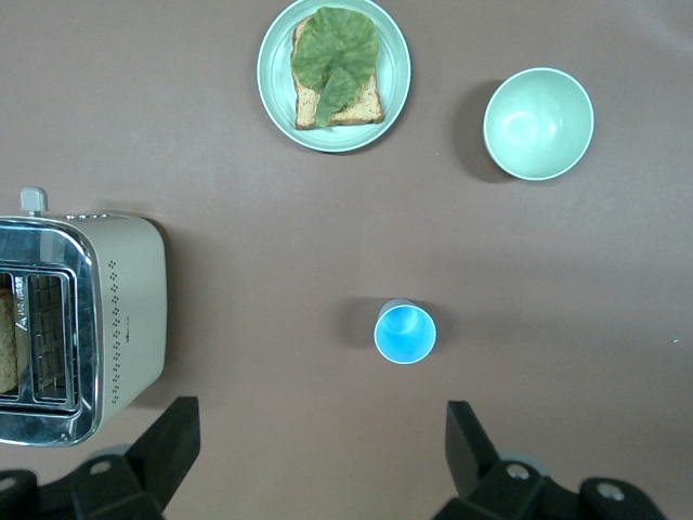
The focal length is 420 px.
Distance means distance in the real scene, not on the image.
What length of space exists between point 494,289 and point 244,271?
35.9 centimetres

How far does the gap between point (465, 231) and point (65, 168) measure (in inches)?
22.46

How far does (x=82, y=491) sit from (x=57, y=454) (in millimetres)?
720

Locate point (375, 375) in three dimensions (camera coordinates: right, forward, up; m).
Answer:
(0.037, 0.622, -0.164)

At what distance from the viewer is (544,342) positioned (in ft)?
1.997

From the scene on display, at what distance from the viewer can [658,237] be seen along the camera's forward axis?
0.583 m

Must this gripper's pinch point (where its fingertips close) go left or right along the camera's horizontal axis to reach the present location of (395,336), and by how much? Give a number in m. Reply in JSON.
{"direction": "right", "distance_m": 0.075}

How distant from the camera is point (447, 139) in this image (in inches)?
22.49

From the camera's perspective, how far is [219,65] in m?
0.564

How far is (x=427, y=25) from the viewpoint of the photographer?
55.1 cm

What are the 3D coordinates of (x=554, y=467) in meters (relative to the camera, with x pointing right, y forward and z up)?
(0.314, 0.636, -0.310)

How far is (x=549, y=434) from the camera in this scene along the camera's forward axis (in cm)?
62.9

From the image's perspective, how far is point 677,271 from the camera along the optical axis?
1.934ft

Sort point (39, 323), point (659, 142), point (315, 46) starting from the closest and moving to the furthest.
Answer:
1. point (39, 323)
2. point (315, 46)
3. point (659, 142)

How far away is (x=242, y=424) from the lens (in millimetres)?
637

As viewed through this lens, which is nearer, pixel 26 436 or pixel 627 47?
pixel 26 436

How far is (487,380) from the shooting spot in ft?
2.031

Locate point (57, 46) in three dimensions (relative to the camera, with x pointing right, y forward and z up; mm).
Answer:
(-396, 564, 296)

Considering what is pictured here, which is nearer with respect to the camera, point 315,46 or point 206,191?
point 315,46

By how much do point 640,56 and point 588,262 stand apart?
0.915 ft

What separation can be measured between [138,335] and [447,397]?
43.7 cm

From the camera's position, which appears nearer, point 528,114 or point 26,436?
point 26,436

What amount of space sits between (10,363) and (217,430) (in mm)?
292

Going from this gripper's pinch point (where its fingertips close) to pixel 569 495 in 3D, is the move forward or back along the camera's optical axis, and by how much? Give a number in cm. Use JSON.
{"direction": "back", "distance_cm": 5.9}

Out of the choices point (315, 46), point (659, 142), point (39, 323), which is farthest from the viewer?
point (659, 142)

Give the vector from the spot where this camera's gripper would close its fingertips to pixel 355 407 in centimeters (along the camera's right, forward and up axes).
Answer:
(1.9, 46.5, -15.3)

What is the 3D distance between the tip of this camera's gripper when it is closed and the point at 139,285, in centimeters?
43.6
